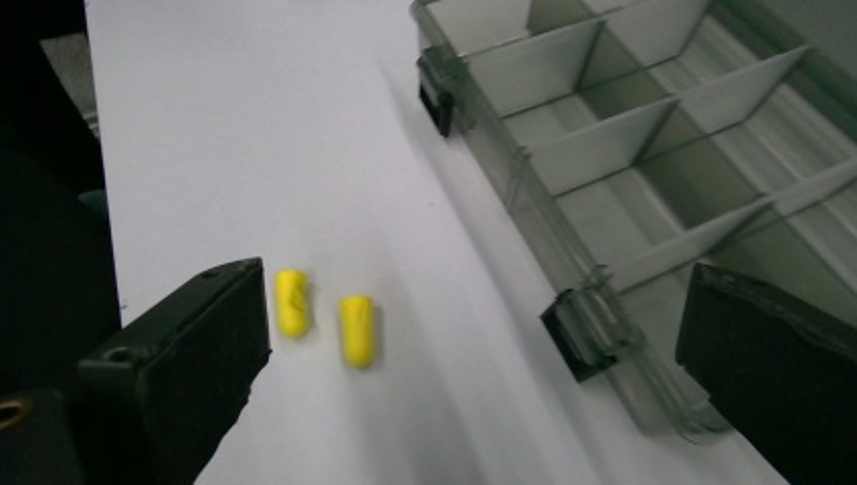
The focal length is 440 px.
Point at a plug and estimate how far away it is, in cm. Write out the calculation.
Location: (294, 302)
Edges: (290, 269), (294, 338)
Apparent size = sqrt((294 - 290)**2 + (338 - 269)**2) = 69 px
Physical size ~ 2.5 cm
Distance from the camera = focal length * physical size / apparent size = 440 * 2.5 / 69 = 15.9 cm
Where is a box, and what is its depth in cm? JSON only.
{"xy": [647, 172], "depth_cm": 18.6}
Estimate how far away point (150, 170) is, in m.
0.202
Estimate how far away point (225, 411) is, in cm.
7.5
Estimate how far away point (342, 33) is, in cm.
24.2
